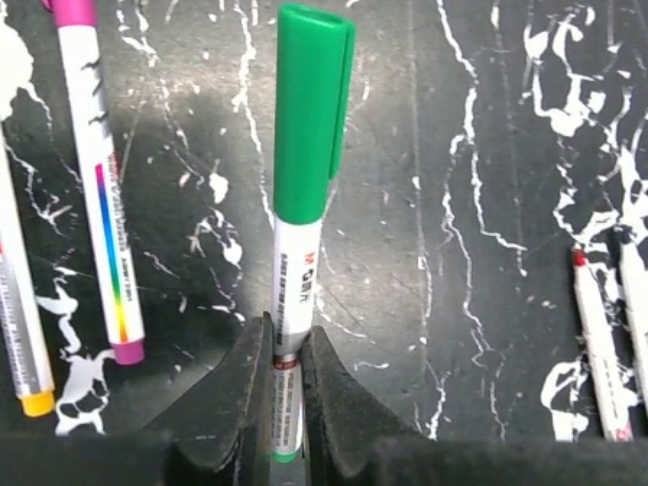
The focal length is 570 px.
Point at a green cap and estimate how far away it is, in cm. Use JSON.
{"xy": [316, 39], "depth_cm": 8.9}
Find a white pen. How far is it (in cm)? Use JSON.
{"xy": [596, 330], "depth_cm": 22.5}
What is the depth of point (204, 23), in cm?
17.1
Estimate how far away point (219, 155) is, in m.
0.180
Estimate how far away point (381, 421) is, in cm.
8.1
